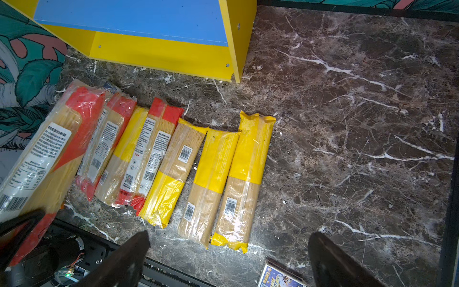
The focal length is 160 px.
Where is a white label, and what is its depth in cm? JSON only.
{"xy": [110, 129], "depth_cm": 43.2}
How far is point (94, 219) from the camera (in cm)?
46.7
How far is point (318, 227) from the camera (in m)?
0.373
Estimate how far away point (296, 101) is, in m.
0.411
